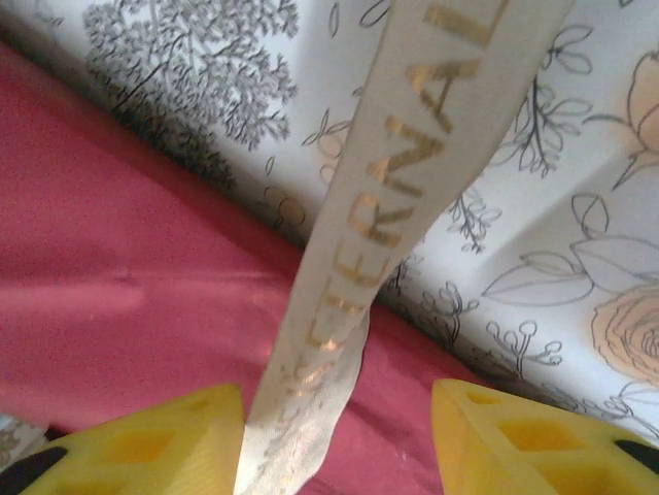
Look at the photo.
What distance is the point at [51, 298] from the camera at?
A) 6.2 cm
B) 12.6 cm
B
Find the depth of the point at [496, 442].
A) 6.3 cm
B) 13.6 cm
A
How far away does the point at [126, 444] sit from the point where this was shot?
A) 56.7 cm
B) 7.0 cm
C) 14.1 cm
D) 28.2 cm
B
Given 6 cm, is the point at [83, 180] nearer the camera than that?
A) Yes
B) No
B
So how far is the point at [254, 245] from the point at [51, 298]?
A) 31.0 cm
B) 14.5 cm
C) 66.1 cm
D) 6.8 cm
D
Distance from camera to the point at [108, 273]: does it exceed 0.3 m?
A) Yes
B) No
B
